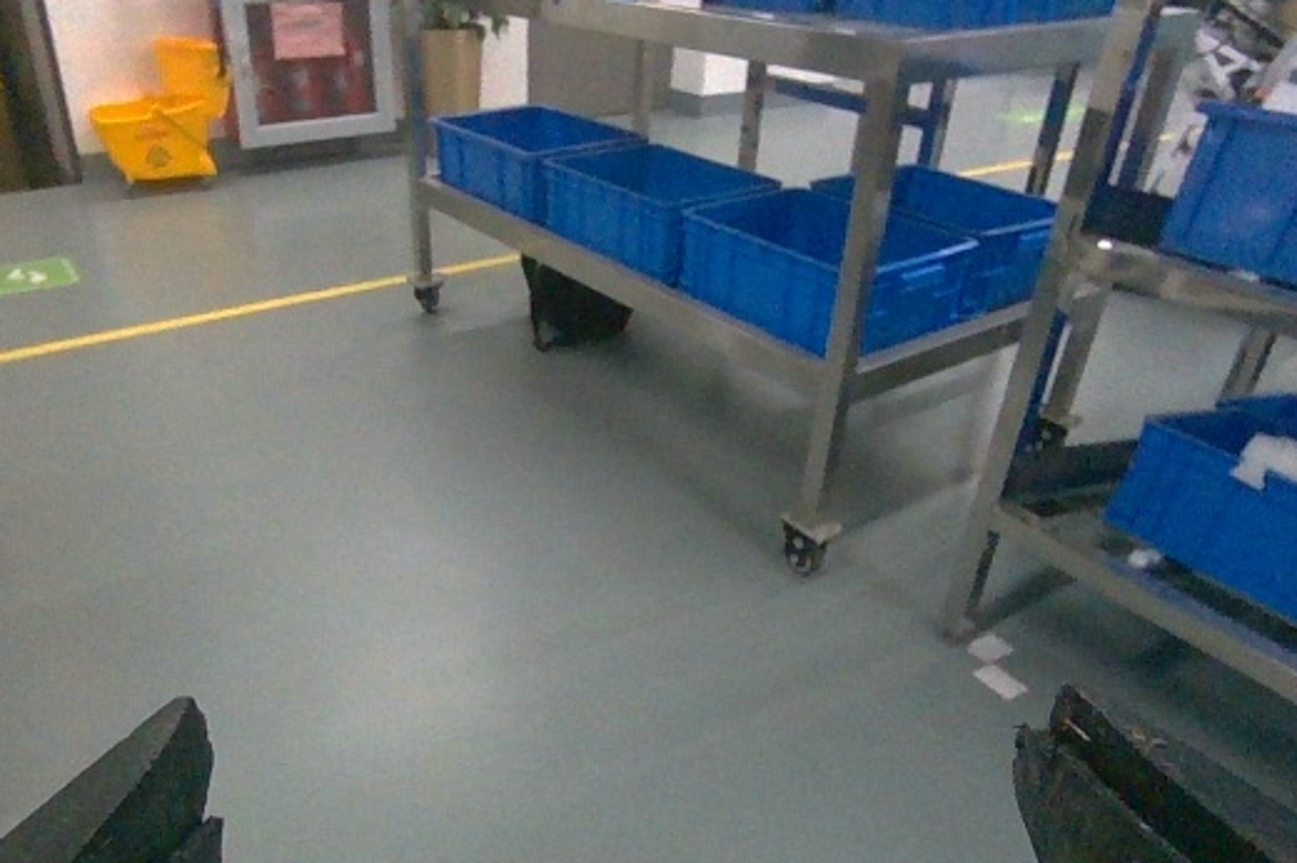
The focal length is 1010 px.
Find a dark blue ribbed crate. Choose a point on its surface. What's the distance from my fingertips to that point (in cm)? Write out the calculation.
Where the fingertips would meet: pixel (629, 714), depth: about 10.0 cm
Dark blue ribbed crate: pixel (1243, 215), depth: about 119.0 cm
Ahead = object depth - fingertip depth = 119.0 - 10.0 = 109.0 cm
Right of the fingertips: about 82.7 cm
Down from the fingertips: about -34.8 cm
Total distance = sqrt(ahead^2 + right^2 + down^2) = sqrt(109.0^2 + 82.7^2 + (-34.8)^2) = 141.2 cm
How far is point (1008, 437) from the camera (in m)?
1.460
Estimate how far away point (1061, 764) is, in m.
0.097
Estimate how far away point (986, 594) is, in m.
1.789
